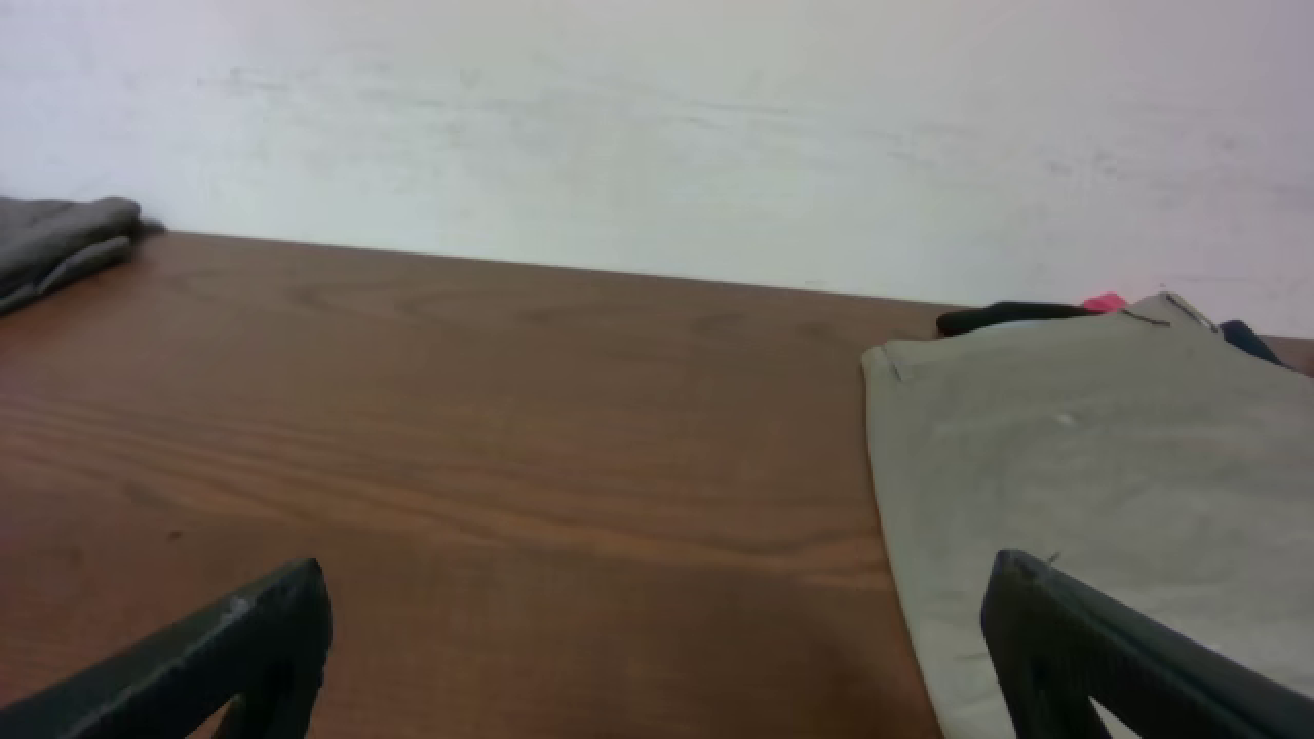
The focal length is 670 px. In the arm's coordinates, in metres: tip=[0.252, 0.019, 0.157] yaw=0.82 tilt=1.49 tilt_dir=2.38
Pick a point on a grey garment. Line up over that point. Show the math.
Grey garment: at (1089, 442)
Spot straight below the gripper: below the picture
Error right in the picture ≈ 0.272 m
Error up in the picture ≈ 0.265 m
Picture right, in the arm's axes = (cos(yaw), sin(yaw)) = (cos(0.82), sin(0.82)) = (0.682, 0.731)
Picture up, in the arm's axes = (-sin(yaw), cos(yaw)) = (-0.731, 0.682)
Move = error right · picture right + error up · picture up = 0.272 · (0.682, 0.731) + 0.265 · (-0.731, 0.682) = (-0.008, 0.380) m
Target = tip + move = (0.252, 0.019) + (-0.008, 0.380) = (0.244, 0.399) m
Length of the move = √((-0.008)² + 0.380²) = 0.380 m
Lined up to begin with (within 0.02 m)? 0.380 ≥ 0.02, so no
